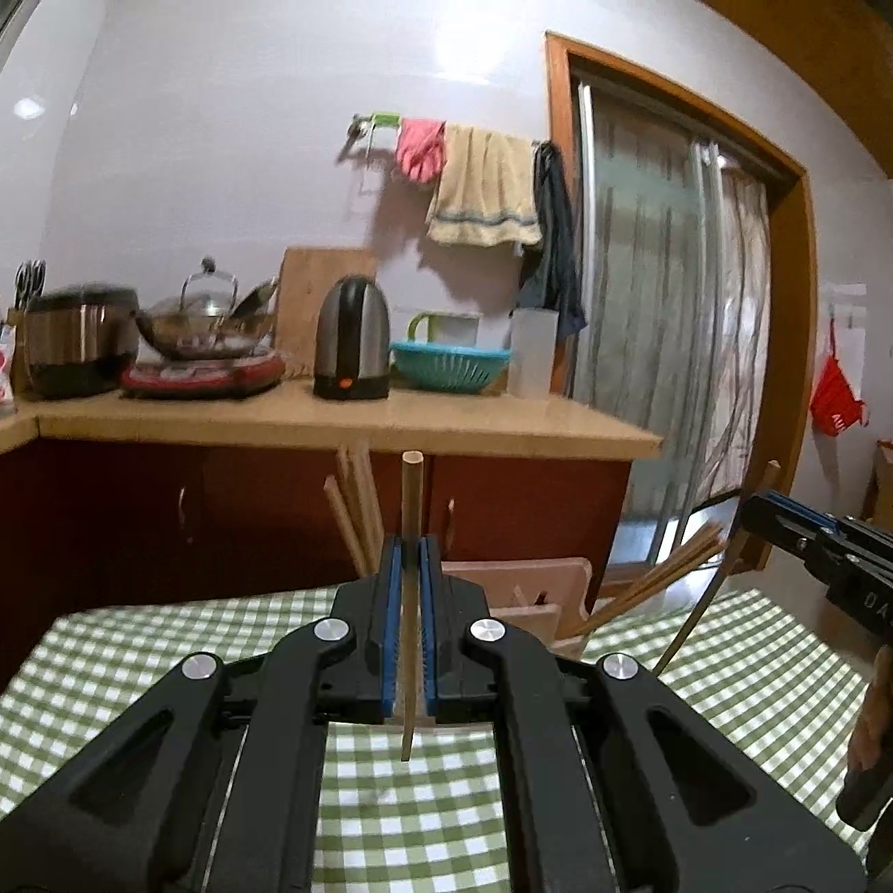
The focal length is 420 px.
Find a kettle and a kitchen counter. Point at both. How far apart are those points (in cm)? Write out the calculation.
Kettle: at (354, 336), depth ≈ 72.3 cm
Kitchen counter: at (481, 422), depth ≈ 67.4 cm
Difference in the image plane ≈ 26.2 cm
Depth difference = 72.3 - 67.4 = 4.9 cm
Distance = √(difference in the image plane² + depth difference²) = √(26.2² + 4.9²) = 26.7 cm
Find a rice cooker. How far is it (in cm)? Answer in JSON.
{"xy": [79, 339], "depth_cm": 64.7}
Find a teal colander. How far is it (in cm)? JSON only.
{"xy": [450, 363], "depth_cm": 89.0}
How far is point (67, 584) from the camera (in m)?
0.630
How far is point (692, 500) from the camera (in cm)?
152.2
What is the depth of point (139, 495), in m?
0.607
